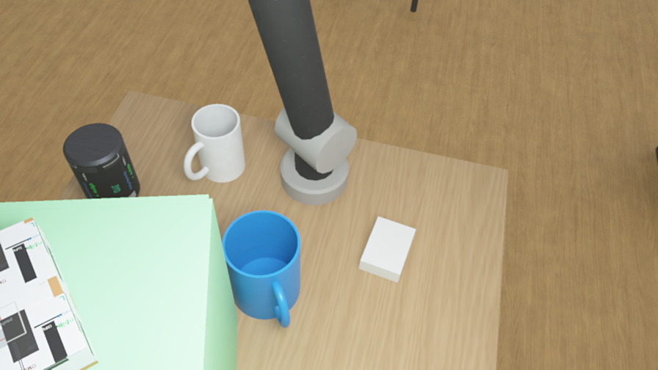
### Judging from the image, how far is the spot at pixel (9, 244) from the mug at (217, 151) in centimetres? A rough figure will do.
37

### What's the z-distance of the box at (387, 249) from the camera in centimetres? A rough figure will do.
74

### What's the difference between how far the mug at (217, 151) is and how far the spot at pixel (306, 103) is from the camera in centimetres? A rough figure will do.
12

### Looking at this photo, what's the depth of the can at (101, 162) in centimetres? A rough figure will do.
71

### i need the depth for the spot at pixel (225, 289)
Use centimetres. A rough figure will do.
57

